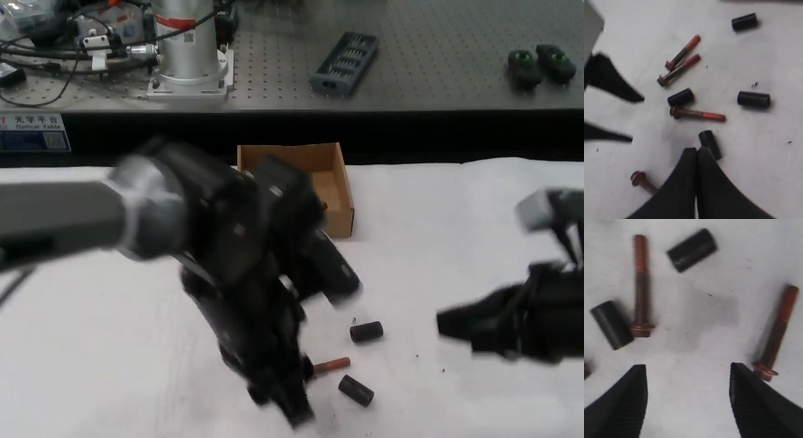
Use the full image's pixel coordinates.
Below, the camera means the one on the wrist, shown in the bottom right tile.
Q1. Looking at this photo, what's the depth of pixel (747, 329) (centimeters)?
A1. 18.6 cm.

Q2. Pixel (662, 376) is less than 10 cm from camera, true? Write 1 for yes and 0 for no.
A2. 0

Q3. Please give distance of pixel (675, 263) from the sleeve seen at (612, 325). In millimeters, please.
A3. 64 mm.

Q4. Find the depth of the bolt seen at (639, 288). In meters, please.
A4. 0.166 m.

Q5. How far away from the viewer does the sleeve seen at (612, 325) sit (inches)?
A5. 6.3 in.

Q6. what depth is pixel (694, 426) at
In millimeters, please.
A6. 194 mm.

